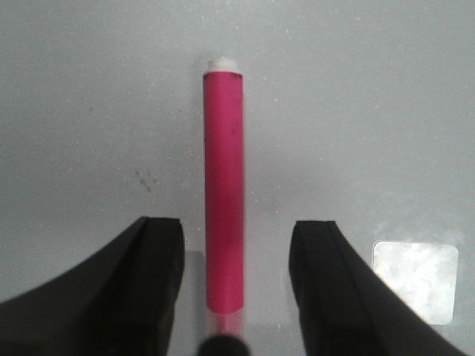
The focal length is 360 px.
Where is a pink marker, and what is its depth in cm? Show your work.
Pixel: (221, 79)
Endpoints: (205, 197), (243, 196)
Apparent span = sqrt((243 - 205)^2 + (197 - 196)^2) = 38 px
Actual span ≈ 1.5 cm
Distance from the camera = focal length * actual span / apparent span = 360 * 1.5 / 38 = 14.2 cm
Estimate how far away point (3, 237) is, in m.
0.16
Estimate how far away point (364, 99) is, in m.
0.15
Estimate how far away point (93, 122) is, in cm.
15.7
